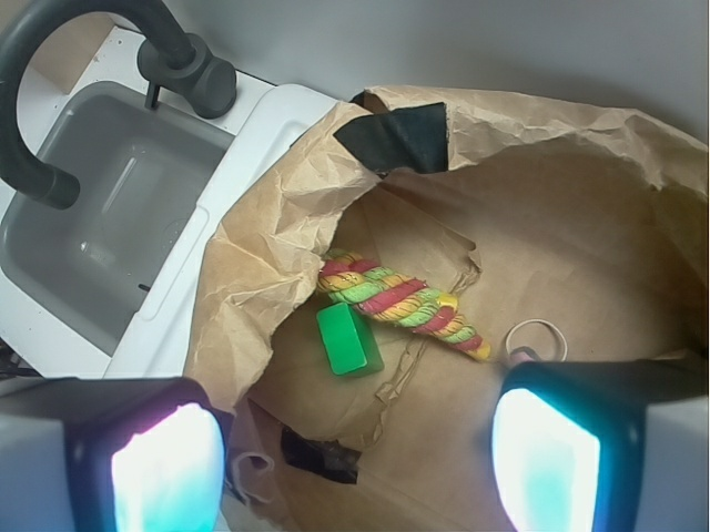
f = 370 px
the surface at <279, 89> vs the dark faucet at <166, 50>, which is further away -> the surface at <279, 89>
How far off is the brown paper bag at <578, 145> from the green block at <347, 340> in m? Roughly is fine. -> 0.11 m
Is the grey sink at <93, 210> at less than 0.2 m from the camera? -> no
